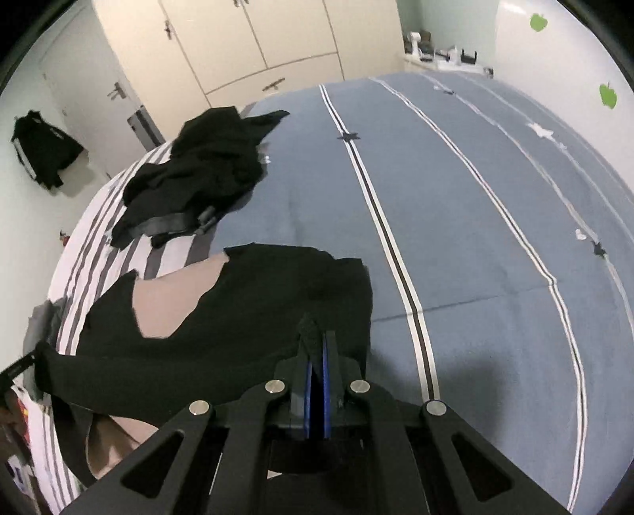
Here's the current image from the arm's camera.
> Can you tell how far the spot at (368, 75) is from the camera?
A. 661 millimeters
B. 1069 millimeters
B
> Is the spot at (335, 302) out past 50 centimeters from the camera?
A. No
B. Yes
A
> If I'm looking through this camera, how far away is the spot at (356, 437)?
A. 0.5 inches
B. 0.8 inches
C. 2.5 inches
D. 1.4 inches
C
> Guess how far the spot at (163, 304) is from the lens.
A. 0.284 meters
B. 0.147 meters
A
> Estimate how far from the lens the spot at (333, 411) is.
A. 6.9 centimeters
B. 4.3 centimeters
A
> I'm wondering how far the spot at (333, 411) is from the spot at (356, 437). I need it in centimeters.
1.2 centimeters
